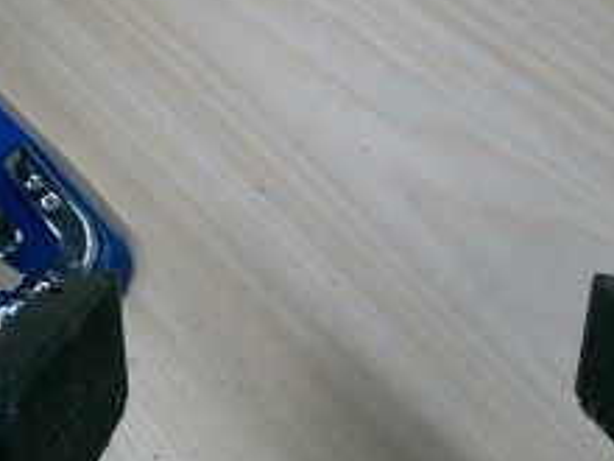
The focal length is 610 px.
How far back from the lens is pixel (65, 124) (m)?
0.193 meters

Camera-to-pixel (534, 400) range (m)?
0.152 meters

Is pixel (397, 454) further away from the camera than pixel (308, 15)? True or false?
false

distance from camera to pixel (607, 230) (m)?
0.166 meters

